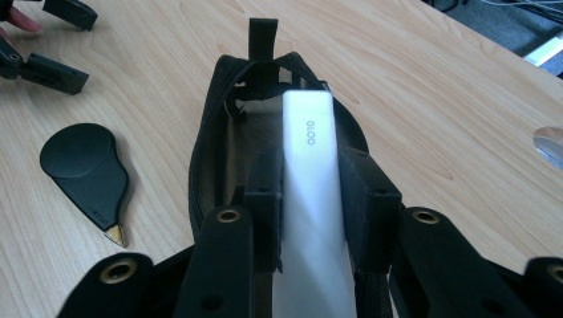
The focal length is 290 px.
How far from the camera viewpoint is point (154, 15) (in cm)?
32.0

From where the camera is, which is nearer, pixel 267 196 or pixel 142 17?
pixel 267 196

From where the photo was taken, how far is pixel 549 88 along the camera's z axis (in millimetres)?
281

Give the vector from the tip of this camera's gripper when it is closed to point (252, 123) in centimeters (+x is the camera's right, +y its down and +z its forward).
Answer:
(-3.2, -3.5, 12.6)

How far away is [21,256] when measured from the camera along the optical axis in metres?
0.179

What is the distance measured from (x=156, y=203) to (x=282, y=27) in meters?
0.228

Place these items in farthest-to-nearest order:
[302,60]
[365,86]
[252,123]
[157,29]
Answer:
[157,29] > [365,86] > [252,123] > [302,60]

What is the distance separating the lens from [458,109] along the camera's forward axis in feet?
0.856

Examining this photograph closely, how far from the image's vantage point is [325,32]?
1.031ft

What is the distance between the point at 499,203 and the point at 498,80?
143mm

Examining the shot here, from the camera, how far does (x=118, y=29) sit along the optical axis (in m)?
0.303

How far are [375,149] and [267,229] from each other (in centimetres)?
17.6

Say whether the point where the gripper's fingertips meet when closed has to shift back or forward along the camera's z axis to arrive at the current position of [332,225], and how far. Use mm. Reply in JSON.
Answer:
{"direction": "back", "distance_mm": 20}

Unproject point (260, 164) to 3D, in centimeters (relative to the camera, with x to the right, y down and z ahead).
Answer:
(-0.6, 0.2, 9.2)

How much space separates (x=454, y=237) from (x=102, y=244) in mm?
199

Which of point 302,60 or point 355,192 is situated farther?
point 302,60

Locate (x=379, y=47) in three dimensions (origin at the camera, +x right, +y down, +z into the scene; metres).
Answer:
(0.104, -0.119, 0.305)

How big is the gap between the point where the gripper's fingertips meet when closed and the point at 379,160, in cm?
13.4

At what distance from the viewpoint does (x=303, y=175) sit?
9.7cm

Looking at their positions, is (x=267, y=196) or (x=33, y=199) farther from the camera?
(x=33, y=199)

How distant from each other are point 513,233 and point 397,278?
186mm

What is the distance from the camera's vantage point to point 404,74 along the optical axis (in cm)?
28.3

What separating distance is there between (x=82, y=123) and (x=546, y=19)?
2058 millimetres

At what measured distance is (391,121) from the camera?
25.0 centimetres

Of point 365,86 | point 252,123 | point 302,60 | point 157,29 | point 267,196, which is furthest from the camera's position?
point 157,29

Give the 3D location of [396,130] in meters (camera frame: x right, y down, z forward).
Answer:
(0.098, -0.024, 0.244)

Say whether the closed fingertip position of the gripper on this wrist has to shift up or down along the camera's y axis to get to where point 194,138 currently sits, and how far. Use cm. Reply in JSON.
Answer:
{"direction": "up", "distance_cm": 2.3}
